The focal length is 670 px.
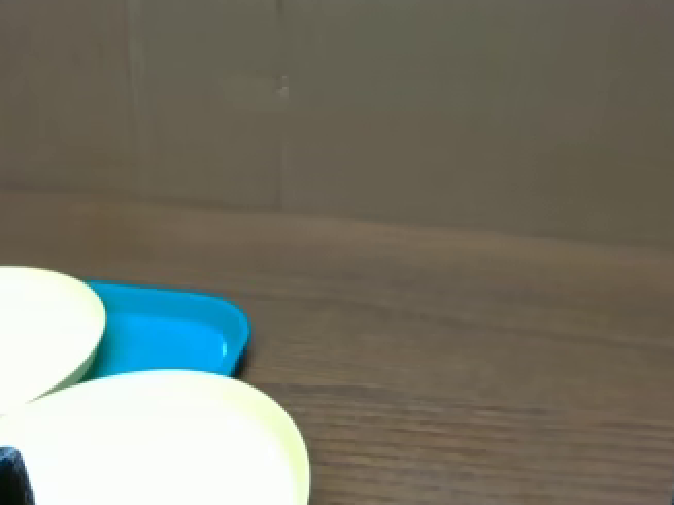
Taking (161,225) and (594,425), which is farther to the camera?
(161,225)

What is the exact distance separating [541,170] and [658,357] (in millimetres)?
200

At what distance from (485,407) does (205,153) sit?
0.375 meters

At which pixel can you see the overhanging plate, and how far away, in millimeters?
(151, 479), 331 millimeters

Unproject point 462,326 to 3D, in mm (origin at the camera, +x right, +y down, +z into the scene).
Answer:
(91, 54, 484)

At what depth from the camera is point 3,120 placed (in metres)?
0.677

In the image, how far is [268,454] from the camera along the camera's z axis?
0.330 meters

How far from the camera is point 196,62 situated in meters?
0.608

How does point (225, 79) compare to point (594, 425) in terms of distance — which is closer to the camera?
point (594, 425)

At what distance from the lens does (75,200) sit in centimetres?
68.5

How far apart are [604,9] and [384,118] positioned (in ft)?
0.653

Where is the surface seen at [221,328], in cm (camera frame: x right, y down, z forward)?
(-8.0, 5.3, 46.5)

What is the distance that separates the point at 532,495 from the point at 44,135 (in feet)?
1.871

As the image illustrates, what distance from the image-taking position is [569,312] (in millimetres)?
505

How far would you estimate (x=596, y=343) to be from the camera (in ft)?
1.531

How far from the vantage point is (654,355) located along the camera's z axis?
45.1 centimetres

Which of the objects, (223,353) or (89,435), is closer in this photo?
(89,435)

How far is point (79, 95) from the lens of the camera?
2.123ft
